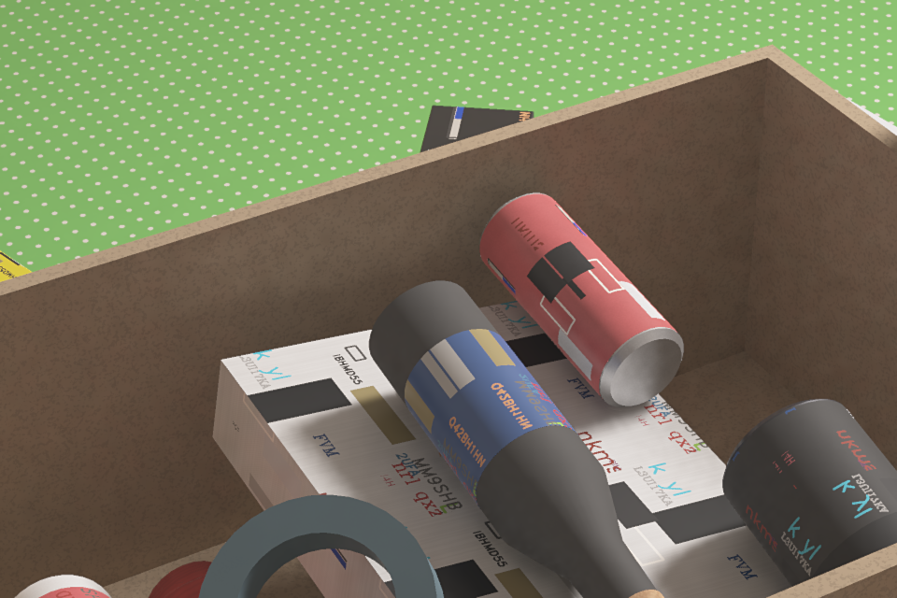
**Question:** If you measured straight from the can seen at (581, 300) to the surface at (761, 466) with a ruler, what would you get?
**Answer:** 0.17 m

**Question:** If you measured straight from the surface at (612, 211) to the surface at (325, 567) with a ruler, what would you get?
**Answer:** 0.32 m

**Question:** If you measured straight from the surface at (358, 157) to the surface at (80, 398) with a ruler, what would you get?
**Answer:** 2.22 m

